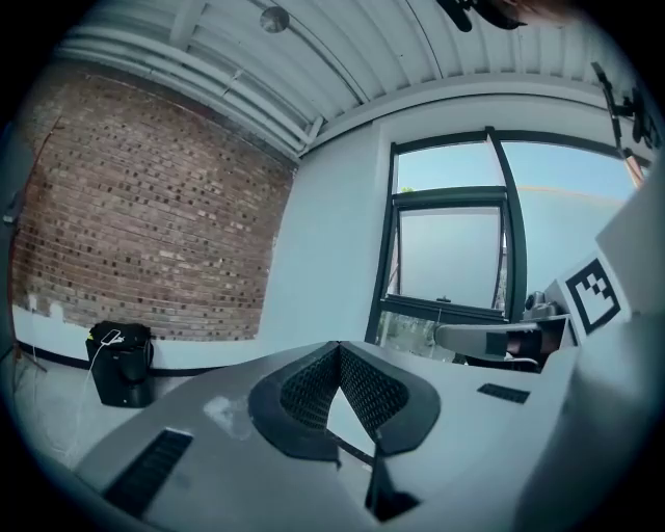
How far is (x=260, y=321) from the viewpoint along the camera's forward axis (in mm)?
1539

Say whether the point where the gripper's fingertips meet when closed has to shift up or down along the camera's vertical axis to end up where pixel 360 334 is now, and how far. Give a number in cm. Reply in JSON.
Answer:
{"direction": "down", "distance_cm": 41.9}

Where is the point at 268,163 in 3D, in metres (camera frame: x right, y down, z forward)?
(-0.731, -1.089, 1.434)

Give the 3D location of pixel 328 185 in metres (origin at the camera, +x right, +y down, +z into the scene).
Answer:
(-0.071, -0.706, 1.300)

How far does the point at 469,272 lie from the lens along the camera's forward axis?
97.3cm

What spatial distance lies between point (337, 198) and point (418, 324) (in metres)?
1.136

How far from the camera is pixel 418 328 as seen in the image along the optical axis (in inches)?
39.72

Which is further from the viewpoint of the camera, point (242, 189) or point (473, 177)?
point (242, 189)

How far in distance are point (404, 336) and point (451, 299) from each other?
0.478 m

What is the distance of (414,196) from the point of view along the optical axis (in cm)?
105.1

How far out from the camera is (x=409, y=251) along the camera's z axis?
1.242m

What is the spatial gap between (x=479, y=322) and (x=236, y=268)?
6.196 ft

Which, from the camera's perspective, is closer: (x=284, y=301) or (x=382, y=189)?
(x=382, y=189)

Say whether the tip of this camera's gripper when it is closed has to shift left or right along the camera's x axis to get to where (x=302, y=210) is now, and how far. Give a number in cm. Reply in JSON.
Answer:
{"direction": "left", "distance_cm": 33.6}

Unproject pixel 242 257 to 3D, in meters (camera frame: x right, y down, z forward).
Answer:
(-0.895, -0.076, 1.361)

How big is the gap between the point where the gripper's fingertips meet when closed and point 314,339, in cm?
108.9

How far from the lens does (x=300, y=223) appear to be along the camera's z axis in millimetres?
1421

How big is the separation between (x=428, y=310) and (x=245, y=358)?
178.6 centimetres

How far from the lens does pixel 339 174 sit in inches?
49.42

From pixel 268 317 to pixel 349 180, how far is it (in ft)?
4.829

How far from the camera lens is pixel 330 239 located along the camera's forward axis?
1159 millimetres

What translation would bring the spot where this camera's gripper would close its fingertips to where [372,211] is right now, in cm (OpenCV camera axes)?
(23.3, -41.8, 90.9)

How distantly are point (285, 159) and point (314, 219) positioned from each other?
96.5 cm

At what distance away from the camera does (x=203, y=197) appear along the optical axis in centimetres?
102.2
